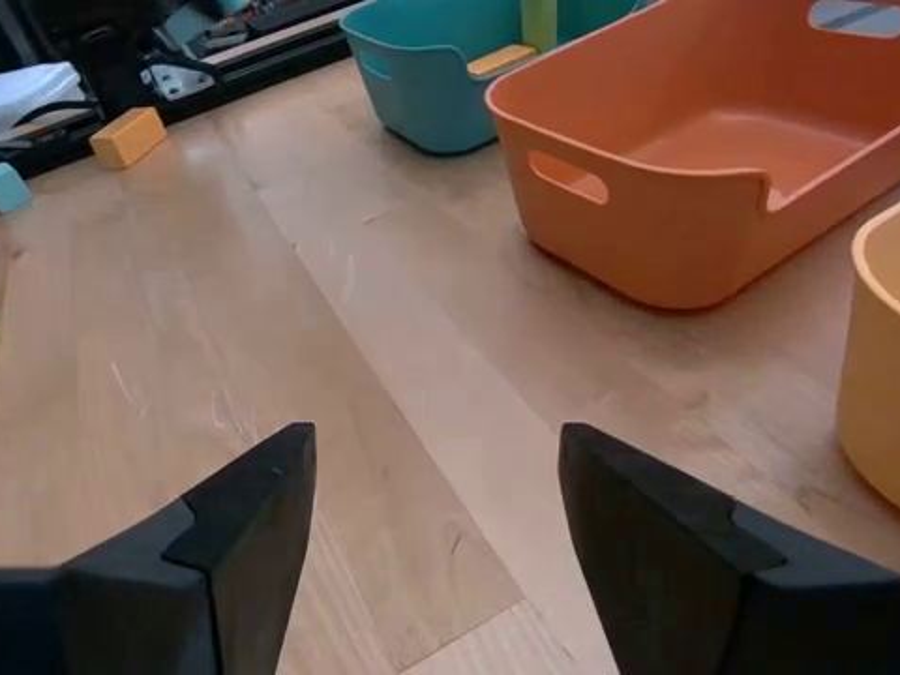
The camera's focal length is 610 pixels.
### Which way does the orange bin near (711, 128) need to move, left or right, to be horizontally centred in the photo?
left

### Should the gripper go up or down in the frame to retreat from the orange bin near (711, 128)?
down

